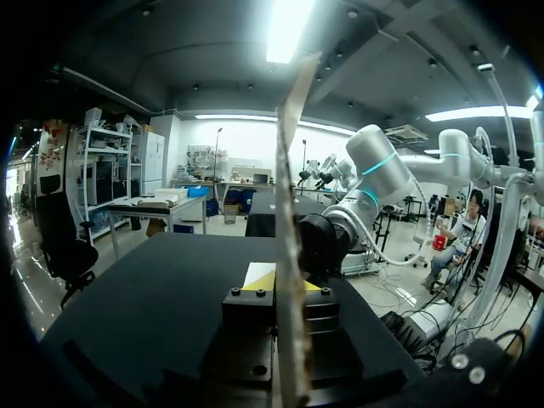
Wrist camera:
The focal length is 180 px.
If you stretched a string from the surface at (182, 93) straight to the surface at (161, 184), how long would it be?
Approx. 8.1ft.
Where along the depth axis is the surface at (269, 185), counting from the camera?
Approx. 13.6ft.
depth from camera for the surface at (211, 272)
Approx. 1.5ft.
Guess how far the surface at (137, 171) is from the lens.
Approx. 8.6ft.
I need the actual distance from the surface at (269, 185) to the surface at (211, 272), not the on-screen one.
Approx. 12.4ft.
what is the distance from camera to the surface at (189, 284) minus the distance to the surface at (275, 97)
Approx. -11.5ft.
